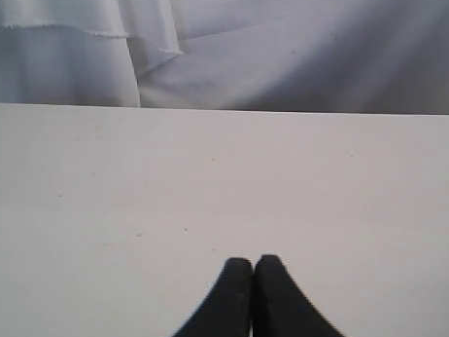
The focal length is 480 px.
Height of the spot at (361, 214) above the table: 0.0 cm
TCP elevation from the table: 18.4 cm
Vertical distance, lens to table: 27.5 cm
